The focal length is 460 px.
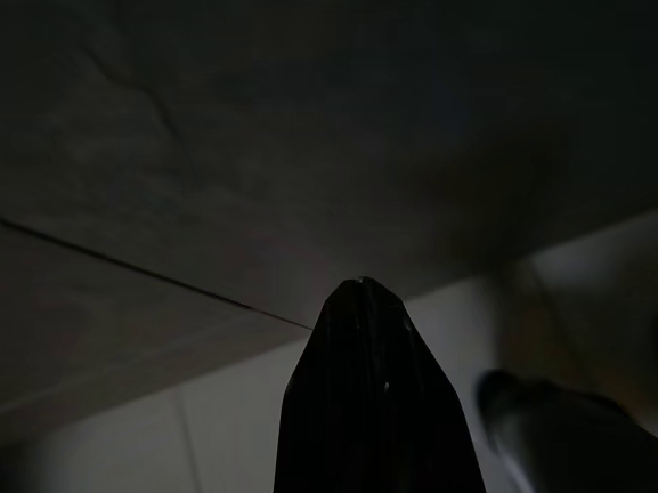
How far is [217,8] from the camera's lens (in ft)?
0.350

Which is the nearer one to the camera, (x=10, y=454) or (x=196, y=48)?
(x=196, y=48)

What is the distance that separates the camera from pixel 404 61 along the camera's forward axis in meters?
0.146

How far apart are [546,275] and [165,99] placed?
645 millimetres

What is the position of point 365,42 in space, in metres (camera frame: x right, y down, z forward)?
(0.011, -0.060, 0.133)

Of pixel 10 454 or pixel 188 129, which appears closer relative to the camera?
pixel 188 129

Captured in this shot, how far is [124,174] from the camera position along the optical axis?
0.516 feet

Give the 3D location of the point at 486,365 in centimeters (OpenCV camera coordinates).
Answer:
(21.7, 16.5, 63.1)

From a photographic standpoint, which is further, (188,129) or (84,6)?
(188,129)

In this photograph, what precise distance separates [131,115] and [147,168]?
2.9 cm

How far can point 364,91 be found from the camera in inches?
6.07

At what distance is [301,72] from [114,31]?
5.3 centimetres

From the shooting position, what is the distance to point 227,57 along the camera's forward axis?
122 millimetres

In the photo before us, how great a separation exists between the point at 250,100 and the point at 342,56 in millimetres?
31

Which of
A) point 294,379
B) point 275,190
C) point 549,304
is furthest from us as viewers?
point 549,304

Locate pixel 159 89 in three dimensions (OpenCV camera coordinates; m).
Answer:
(-0.047, -0.043, 0.125)

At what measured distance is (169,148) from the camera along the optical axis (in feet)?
0.497

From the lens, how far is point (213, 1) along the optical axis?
10.4 centimetres

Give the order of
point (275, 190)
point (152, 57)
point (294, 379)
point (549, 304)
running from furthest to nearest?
point (549, 304), point (275, 190), point (152, 57), point (294, 379)

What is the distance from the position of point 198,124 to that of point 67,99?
38 mm

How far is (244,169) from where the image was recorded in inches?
7.00

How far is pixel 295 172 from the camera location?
0.193 meters

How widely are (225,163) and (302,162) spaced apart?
0.107ft
